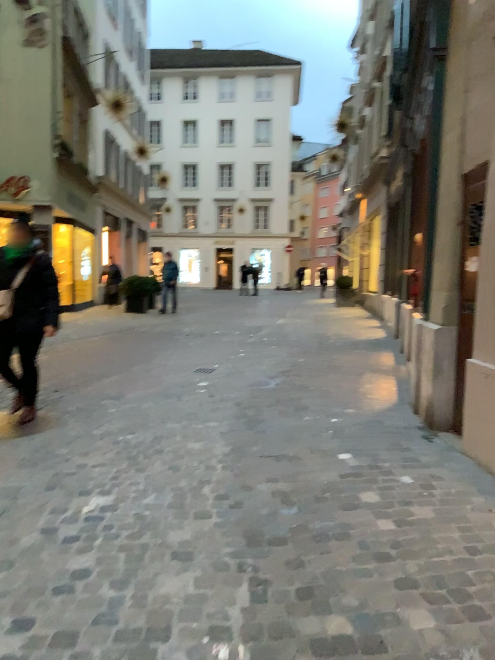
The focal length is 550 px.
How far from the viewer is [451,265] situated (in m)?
3.89

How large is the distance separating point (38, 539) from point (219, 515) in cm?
85

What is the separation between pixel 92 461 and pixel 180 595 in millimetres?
1632

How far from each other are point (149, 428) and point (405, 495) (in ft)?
6.79

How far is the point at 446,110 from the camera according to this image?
3.94 m

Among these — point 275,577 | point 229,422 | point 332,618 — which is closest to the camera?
point 332,618

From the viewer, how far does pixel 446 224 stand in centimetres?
395

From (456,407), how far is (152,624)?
257 centimetres

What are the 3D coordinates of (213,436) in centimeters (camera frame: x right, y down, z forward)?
(-24, 83, 403)

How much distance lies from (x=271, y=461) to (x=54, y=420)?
1983mm

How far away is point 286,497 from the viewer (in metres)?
2.93

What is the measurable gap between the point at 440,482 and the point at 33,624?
84.7 inches

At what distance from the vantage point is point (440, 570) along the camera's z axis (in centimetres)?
219

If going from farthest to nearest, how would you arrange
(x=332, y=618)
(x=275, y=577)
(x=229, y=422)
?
1. (x=229, y=422)
2. (x=275, y=577)
3. (x=332, y=618)

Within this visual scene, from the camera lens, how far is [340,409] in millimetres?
4668

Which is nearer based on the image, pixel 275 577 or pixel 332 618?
pixel 332 618

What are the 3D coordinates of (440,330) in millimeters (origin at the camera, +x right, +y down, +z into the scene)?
(1434, 53, 4047)

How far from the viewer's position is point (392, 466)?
331cm

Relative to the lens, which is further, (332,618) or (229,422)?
(229,422)

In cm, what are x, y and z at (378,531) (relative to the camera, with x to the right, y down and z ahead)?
(61, 96, 252)

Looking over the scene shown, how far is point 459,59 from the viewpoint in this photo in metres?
3.74

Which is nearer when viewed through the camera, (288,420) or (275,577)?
(275,577)

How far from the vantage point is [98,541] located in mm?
2496
